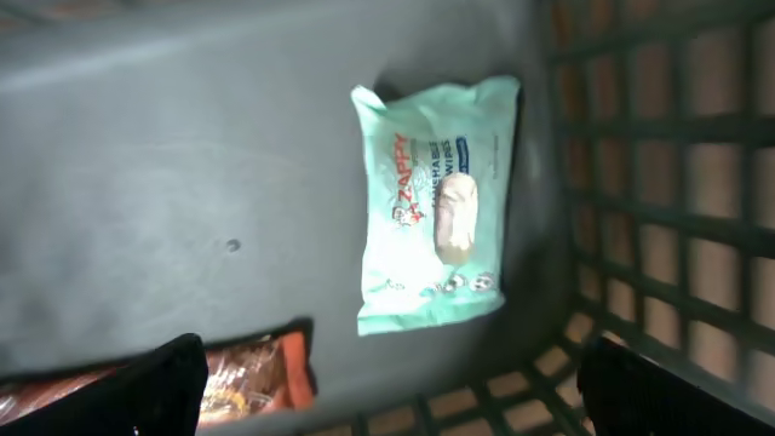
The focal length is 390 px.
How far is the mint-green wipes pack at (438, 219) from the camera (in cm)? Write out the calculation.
Physical size ≈ 12.4 cm
Opposite edges: (435, 86), (442, 323)
Apparent size = sqrt((442 - 435)^2 + (323 - 86)^2) = 237 px
Depth = focal length * physical size / apparent size = 390 * 12.4 / 237 = 20.4 cm
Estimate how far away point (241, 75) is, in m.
0.187
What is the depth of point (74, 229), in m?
0.194
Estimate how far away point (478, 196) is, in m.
0.201
